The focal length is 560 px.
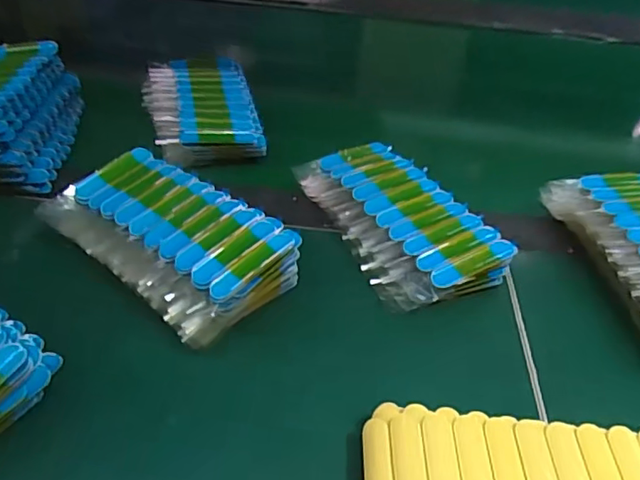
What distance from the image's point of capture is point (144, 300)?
1.092 ft

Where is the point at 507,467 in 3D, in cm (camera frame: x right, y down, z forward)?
(8.7, 10.6, 26.2)

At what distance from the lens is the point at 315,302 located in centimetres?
35.8

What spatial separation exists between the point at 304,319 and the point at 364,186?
11.7cm

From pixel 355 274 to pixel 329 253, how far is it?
0.03 meters

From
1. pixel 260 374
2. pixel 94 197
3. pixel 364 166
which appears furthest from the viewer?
pixel 364 166

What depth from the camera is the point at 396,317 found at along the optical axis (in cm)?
34.5

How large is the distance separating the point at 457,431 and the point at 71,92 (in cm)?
42.7

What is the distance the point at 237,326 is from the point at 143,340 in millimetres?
55

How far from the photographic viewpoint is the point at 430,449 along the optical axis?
265 millimetres

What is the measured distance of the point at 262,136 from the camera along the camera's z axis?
46.9cm

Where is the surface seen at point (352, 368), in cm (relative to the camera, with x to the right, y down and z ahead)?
(1.9, 7.4, 32.3)

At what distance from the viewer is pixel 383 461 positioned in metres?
0.26

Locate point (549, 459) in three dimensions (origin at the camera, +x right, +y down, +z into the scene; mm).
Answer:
(109, 104, 267)

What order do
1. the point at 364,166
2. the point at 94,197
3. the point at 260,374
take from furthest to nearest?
1. the point at 364,166
2. the point at 94,197
3. the point at 260,374

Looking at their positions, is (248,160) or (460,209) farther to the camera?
(248,160)

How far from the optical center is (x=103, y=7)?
2.624 ft

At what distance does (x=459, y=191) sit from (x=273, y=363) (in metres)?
1.31

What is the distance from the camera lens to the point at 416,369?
32.6 cm

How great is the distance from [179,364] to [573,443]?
0.683 feet

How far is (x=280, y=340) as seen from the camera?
33.4 centimetres

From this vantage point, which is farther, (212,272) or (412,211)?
(412,211)

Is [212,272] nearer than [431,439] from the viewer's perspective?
No
